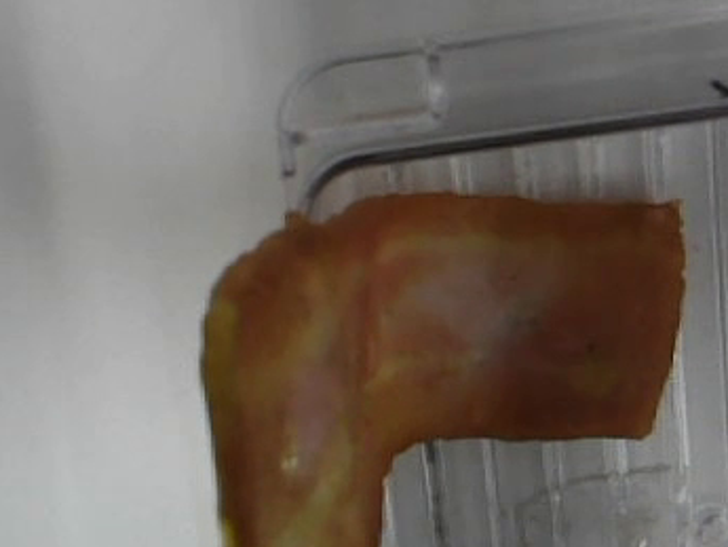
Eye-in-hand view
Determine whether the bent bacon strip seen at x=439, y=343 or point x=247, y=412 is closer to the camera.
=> Point x=247, y=412.
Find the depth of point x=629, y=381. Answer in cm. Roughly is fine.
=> 19 centimetres.
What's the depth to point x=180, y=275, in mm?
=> 183 millimetres.
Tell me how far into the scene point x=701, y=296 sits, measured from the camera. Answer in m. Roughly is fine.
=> 0.19 metres.
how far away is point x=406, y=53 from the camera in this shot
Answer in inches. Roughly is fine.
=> 7 inches.
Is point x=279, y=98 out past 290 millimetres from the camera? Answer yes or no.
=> No.
